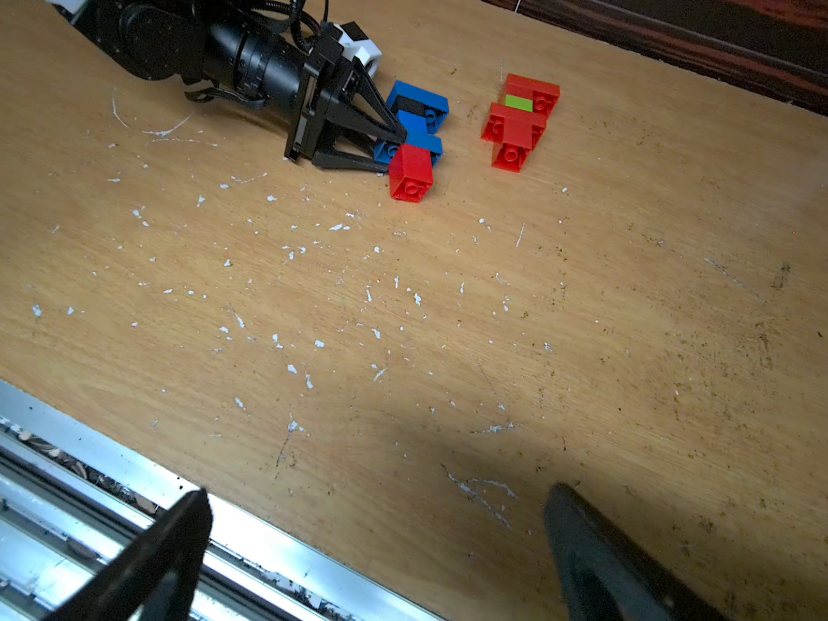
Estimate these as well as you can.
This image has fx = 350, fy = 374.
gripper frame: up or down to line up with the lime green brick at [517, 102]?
up
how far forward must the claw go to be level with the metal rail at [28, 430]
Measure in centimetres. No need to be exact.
13 centimetres
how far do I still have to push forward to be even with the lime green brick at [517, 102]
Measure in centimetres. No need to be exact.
38 centimetres
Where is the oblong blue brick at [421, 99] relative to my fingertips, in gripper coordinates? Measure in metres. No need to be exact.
right 0.05 metres, then up 0.11 metres, then forward 0.37 metres
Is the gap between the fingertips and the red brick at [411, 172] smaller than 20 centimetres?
no
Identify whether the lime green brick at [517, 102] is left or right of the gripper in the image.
right
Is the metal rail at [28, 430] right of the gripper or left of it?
left
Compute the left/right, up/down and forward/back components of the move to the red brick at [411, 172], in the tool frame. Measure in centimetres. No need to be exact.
right 4 centimetres, then up 5 centimetres, then forward 30 centimetres
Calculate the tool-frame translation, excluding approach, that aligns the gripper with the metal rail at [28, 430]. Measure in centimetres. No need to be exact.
left 26 centimetres, then down 11 centimetres
